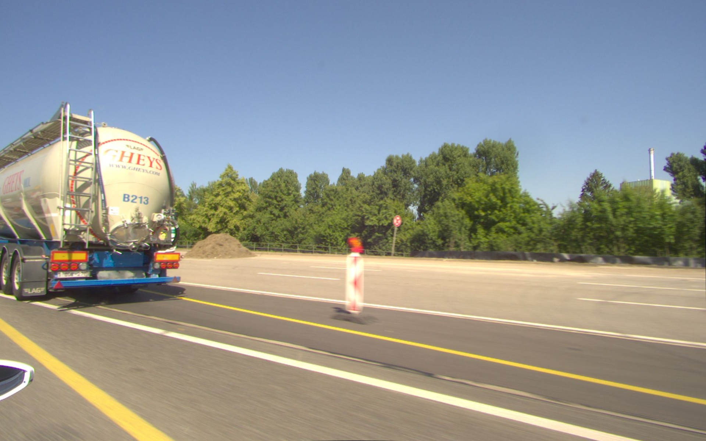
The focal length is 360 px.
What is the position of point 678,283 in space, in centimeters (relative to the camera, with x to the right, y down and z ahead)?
(1184, 195, 1312)

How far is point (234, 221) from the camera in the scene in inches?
1719

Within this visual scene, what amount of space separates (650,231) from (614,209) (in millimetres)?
6233

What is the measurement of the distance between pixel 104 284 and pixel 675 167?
295 feet

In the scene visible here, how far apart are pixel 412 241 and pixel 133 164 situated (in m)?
29.4

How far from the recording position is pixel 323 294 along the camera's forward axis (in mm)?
10540

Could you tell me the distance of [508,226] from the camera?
2950 cm

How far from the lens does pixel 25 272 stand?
25.9ft

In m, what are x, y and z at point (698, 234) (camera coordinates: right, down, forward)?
(19.92, 0.40, 20.87)

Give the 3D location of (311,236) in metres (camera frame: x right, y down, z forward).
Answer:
(-4.69, 1.04, 40.17)

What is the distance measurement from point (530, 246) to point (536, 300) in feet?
59.3

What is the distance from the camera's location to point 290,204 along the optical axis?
44.5 metres

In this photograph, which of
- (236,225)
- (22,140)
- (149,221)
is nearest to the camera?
(149,221)

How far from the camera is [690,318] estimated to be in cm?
771

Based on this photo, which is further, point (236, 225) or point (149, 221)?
point (236, 225)

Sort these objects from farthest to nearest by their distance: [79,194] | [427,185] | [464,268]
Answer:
[427,185] → [464,268] → [79,194]

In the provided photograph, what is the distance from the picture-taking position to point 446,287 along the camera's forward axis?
39.2 ft

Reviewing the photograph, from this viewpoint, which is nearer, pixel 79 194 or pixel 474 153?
pixel 79 194

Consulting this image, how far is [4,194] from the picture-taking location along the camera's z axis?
9.38 metres

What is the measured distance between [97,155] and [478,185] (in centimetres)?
3011

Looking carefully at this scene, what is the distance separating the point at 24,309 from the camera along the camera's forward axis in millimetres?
7122

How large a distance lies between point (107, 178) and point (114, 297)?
3648 mm

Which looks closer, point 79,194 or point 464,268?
point 79,194
